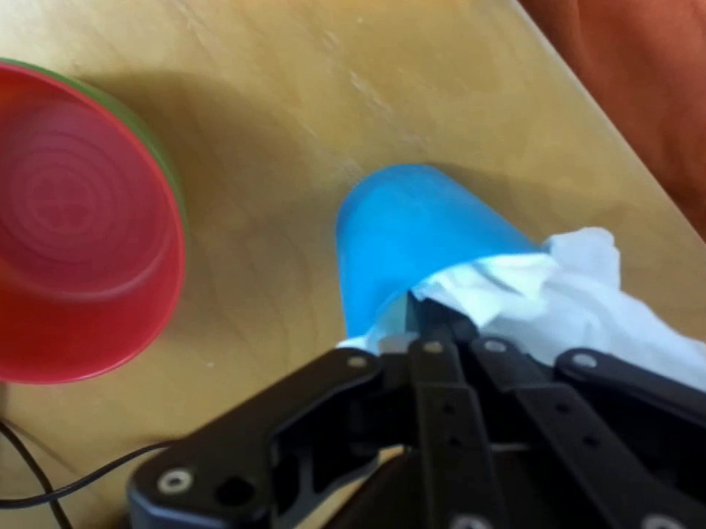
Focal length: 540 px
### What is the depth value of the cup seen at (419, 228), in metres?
Close to 0.178 metres.

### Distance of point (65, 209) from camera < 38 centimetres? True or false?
true

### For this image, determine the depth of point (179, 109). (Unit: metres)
Approximately 0.217 metres.

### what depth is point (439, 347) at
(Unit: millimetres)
Estimated at 127 millimetres.

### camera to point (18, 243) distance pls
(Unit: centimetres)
About 22.5 centimetres.

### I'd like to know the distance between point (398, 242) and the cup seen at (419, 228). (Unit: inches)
0.3 inches or so.

